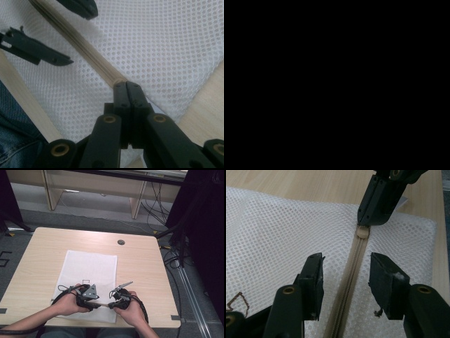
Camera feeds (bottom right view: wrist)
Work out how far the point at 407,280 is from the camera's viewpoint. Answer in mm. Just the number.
70
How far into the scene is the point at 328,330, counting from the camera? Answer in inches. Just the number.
4.9
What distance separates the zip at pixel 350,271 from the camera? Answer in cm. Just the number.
14.4
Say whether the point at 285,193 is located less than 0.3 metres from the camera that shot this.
Yes.
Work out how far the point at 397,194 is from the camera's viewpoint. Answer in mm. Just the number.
114
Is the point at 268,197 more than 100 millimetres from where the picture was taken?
Yes.
